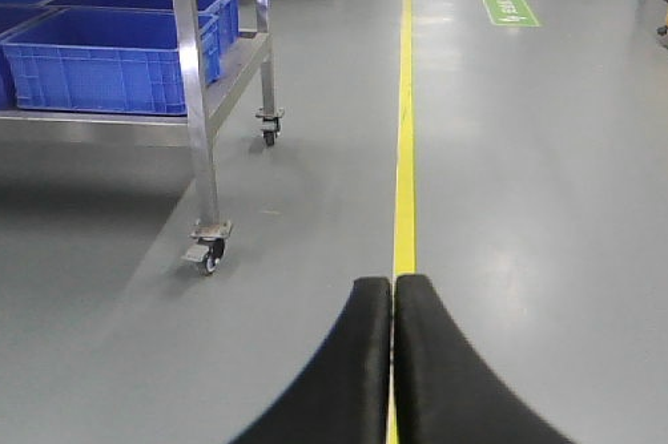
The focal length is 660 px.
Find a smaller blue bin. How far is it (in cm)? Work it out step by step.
Location: (84, 60)
Edges: (6, 58), (178, 63)
Span in the image = √((178 − 6)² + (63 − 58)²) = 172 px
Physical span ≈ 38.8 cm
Depth = focal length × physical span ÷ span in the image = 660 × 38.8 ÷ 172 = 148.9 cm
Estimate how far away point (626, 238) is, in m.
1.87
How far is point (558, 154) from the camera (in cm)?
233.1
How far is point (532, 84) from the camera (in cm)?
296.0
